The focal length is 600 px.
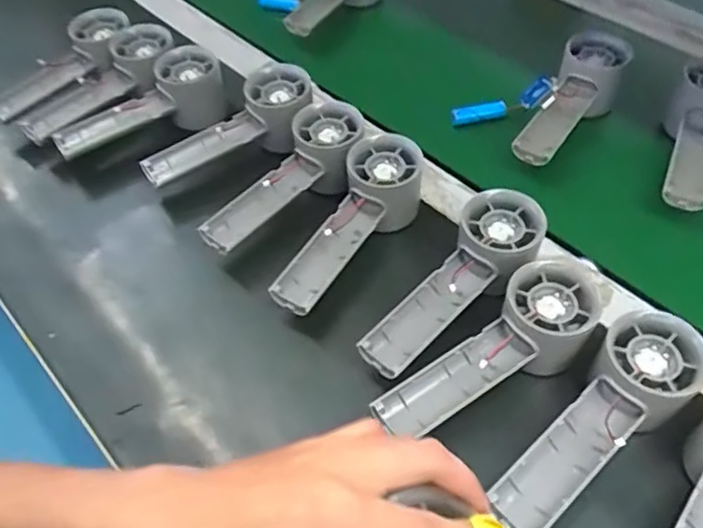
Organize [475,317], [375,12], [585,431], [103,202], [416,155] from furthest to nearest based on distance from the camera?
[375,12], [103,202], [416,155], [475,317], [585,431]

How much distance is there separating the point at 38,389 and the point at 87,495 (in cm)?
113.5

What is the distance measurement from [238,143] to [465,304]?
0.771 feet

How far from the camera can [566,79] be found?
548mm

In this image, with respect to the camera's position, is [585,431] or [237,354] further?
[237,354]

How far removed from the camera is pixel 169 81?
0.533 m

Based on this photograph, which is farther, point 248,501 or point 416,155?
point 416,155

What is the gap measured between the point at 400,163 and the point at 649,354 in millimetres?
219

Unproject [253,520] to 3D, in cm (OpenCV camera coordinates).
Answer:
(-4.0, 10.4, 24.2)

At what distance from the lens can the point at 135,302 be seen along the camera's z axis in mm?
464

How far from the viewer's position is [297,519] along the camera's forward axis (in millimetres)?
241

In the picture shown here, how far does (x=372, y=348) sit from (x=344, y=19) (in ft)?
1.383

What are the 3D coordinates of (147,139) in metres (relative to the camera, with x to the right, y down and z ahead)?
(-0.179, -0.109, 0.531)

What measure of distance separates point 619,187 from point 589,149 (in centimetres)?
5.0

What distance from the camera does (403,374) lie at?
1.233 feet

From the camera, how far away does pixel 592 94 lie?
531mm

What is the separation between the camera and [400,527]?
0.807ft

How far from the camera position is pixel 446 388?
375 mm

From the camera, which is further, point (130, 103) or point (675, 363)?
point (130, 103)

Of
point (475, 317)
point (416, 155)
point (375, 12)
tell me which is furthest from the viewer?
point (375, 12)

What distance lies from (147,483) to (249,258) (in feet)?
0.766

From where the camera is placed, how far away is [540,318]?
381 millimetres

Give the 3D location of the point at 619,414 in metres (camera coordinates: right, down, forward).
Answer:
(0.158, 0.089, 0.355)
